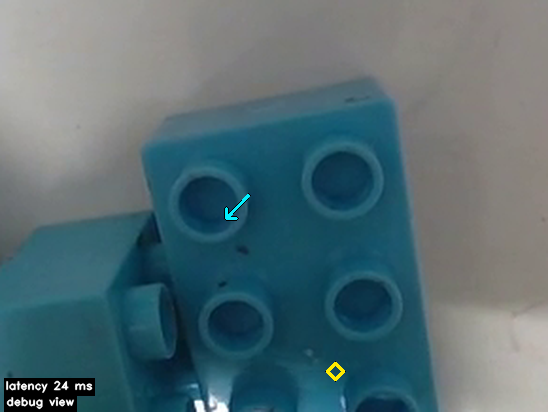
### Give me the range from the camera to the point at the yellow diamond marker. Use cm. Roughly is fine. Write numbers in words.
ten centimetres

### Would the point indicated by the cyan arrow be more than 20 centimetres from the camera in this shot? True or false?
false

